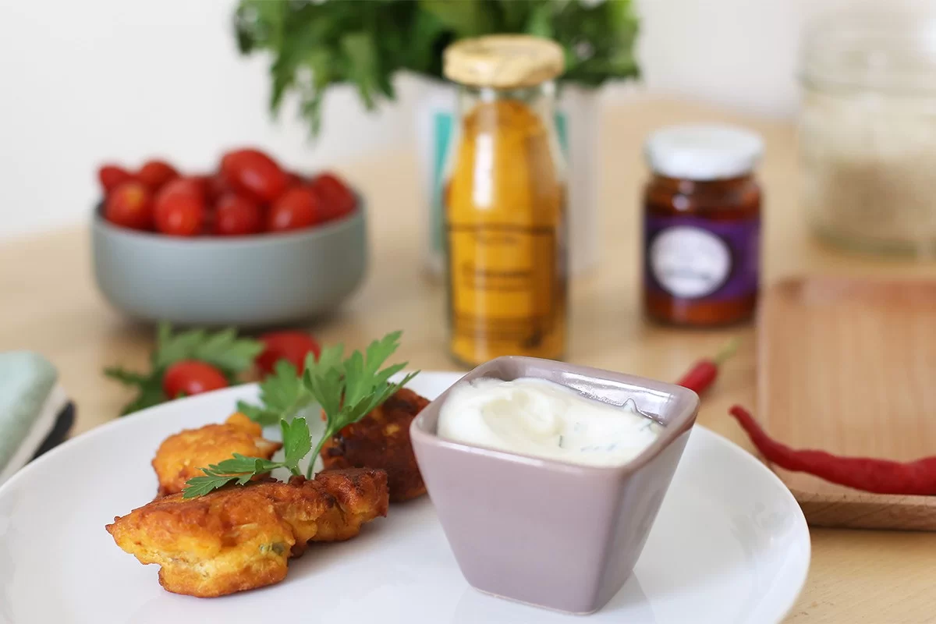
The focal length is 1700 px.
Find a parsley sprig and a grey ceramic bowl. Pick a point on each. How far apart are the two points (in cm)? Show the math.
Parsley sprig: pixel (323, 389), depth ≈ 57.2 cm
Grey ceramic bowl: pixel (551, 497), depth ≈ 48.9 cm
Offset in the image plane ≈ 7.7 cm
Depth offset = 57.2 - 48.9 = 8.3 cm
Total distance = sqrt(offset in the image plane^2 + depth offset^2) = sqrt(7.7^2 + 8.3^2) = 11.3 cm
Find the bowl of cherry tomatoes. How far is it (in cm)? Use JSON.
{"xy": [226, 242], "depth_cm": 72.7}
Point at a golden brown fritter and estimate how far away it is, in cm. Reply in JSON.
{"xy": [247, 529], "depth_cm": 51.6}
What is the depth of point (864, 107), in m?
0.809
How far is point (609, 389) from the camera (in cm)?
52.4
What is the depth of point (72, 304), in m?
0.806
